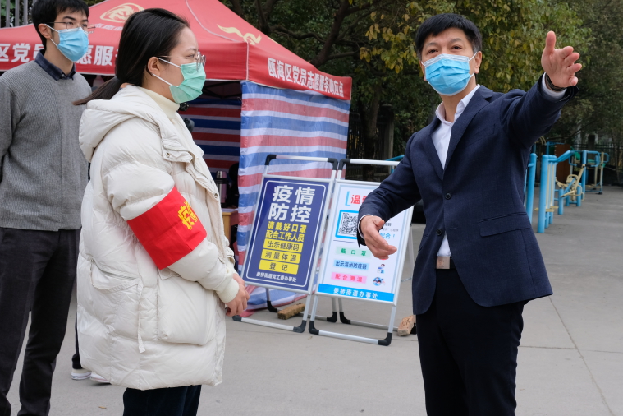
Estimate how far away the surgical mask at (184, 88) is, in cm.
211.0
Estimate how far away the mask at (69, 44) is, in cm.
297.0
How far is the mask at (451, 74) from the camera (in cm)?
238.0
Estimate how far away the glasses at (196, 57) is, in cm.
211.0
